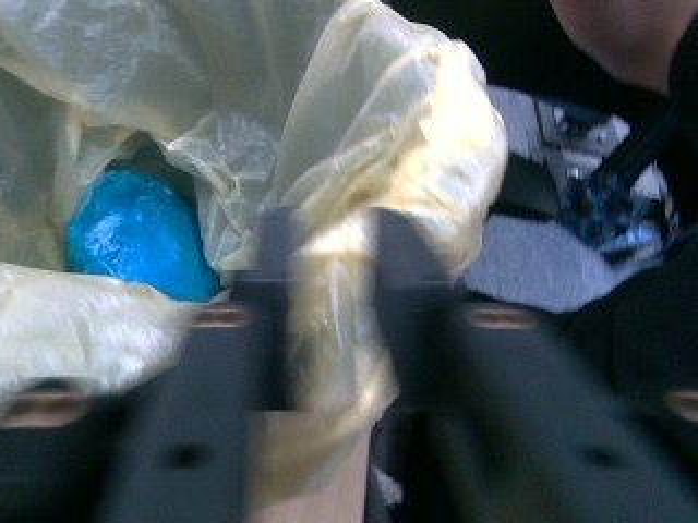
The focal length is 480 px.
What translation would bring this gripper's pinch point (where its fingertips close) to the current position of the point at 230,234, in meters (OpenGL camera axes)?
(-0.062, 0.011, -0.156)

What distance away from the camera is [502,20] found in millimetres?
1361

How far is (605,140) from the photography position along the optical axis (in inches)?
67.06

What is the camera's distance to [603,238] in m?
1.313

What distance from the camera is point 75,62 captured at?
0.687 ft

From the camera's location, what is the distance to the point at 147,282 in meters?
0.241

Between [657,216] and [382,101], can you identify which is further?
[657,216]

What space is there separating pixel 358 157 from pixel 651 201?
1.479 metres

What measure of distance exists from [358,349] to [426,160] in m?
0.053

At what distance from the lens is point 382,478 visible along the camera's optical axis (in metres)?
0.385

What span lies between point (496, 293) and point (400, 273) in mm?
1149

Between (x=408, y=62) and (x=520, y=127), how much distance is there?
1.663 m

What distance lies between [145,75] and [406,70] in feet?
0.497

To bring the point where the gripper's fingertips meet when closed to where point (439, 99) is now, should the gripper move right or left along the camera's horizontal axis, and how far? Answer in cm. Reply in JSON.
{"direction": "right", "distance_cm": 3.1}

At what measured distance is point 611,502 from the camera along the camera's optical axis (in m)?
0.048

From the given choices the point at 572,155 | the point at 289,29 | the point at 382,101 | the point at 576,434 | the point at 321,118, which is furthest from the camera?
the point at 572,155

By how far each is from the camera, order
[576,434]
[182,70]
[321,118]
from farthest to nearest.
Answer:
[182,70]
[321,118]
[576,434]

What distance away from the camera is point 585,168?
160.5cm

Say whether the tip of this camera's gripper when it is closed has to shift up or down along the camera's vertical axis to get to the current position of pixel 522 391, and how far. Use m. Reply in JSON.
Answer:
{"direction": "down", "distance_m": 0.021}

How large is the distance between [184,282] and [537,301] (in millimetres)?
1096

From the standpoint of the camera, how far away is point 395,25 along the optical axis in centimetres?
16.1

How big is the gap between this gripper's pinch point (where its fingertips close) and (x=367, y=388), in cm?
3.4

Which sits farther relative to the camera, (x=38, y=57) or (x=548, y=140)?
(x=548, y=140)

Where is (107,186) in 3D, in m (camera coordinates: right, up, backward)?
(-0.132, 0.041, -0.247)

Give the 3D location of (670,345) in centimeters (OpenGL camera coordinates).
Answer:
(20.7, -5.4, -32.5)

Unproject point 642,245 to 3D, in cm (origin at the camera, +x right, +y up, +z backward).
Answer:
(75.7, 4.3, -129.8)

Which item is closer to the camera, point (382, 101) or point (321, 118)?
point (382, 101)
